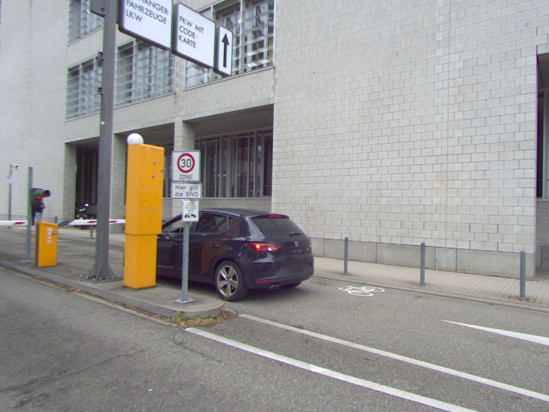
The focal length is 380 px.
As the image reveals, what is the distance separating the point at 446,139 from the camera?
9.09m

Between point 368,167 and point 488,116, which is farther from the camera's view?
point 368,167

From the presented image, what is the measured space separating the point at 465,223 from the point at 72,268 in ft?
28.7

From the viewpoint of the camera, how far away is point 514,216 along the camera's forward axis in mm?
8078

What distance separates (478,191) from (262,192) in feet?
32.6

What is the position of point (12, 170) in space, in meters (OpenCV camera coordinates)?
(-17.96, -2.36, 27.72)

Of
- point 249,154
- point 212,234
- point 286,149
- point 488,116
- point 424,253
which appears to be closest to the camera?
point 212,234

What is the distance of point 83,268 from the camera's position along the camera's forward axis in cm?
805

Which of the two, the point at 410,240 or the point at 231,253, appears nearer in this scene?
the point at 231,253

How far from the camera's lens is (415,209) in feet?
31.3

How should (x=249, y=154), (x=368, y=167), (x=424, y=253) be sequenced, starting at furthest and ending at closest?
(x=249, y=154) → (x=368, y=167) → (x=424, y=253)

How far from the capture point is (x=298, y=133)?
471 inches

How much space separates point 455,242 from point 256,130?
1026 cm

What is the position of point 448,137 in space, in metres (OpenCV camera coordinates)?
(4.27, -1.62, 9.01)

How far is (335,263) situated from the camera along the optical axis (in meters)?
10.1

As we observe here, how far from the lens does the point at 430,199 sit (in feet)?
30.6

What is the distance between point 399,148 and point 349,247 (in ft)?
9.88

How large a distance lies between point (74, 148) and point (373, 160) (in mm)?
19428

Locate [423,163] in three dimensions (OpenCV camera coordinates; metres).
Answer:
(3.80, -1.03, 9.43)

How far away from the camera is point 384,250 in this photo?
396 inches

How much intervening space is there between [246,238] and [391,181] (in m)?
5.48

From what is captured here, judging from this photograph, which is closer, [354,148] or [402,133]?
[402,133]

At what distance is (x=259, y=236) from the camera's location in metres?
6.02
